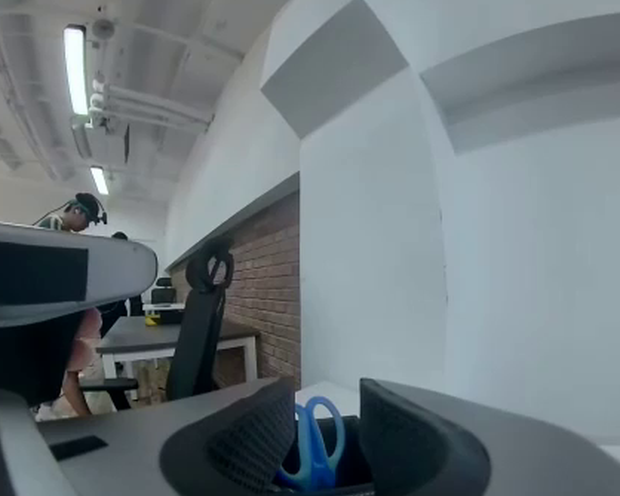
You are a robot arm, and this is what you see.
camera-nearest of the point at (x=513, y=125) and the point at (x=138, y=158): The point at (x=513, y=125)
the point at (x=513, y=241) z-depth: 14.2 inches
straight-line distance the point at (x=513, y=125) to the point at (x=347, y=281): 21.3 inches
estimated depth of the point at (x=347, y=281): 18.9 inches
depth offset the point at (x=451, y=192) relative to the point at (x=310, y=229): -8.5 inches
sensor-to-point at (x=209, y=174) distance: 72.9 inches
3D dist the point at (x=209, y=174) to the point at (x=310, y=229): 64.1 inches
